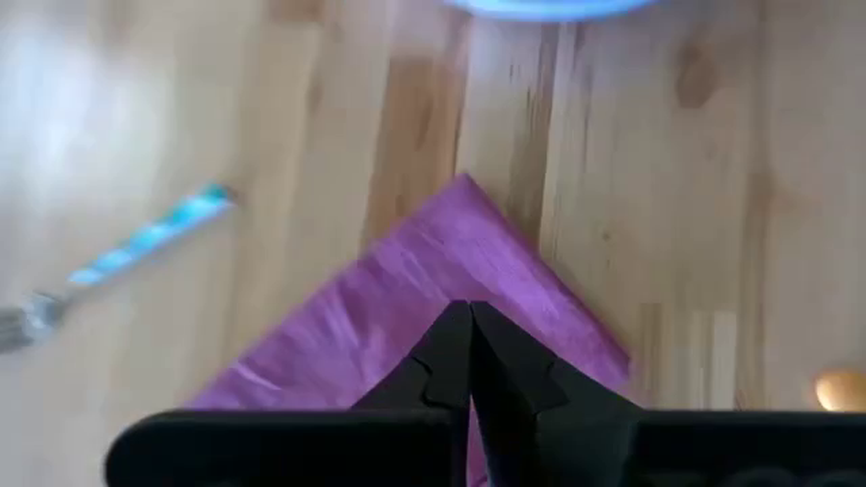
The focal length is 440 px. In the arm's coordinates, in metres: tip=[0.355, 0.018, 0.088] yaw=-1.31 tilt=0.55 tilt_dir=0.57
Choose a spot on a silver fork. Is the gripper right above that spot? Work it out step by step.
Silver fork: at (31, 319)
Spot straight below the gripper: (499, 324)
Error right in the picture ≈ -0.269 m
Error up in the picture ≈ 0.004 m
Picture right, in the arm's axes = (cos(yaw), sin(yaw)) = (cos(-1.31), sin(-1.31)) = (0.258, -0.966)
Picture up, in the arm's axes = (-sin(yaw), cos(yaw)) = (0.966, 0.258)
Move = error right · picture right + error up · picture up = -0.269 · (0.258, -0.966) + 0.004 · (0.966, 0.258) = (-0.066, 0.261) m
Target = tip + move = (0.355, 0.018) + (-0.066, 0.261) = (0.289, 0.279) m
Distance to move = √((-0.066)² + 0.261²) = 0.269 m
Lined up (within 0.02 m)? 0.269 ≥ 0.02, so no
